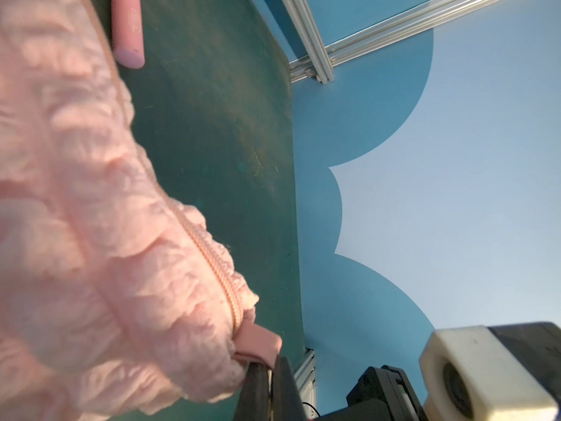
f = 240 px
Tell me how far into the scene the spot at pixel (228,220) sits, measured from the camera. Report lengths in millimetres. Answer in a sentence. The distance from the camera to the spot at pixel (228,220) is 342mm.
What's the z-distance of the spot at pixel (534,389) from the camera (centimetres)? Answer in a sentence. The spot at pixel (534,389) sits 7.3cm from the camera.
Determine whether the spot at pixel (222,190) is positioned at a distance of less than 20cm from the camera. No.
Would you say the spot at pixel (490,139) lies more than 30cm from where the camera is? Yes.
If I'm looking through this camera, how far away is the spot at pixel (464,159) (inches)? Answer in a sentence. The spot at pixel (464,159) has a depth from the camera of 19.4in.
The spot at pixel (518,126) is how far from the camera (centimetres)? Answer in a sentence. The spot at pixel (518,126) appears at a camera distance of 46.6cm.
